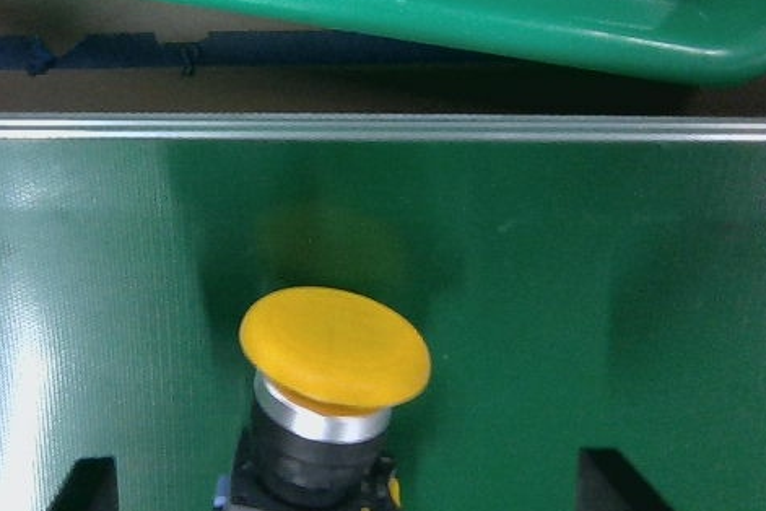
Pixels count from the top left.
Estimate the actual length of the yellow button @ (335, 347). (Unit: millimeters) 40 mm
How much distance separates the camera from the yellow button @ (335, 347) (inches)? 6.1 in
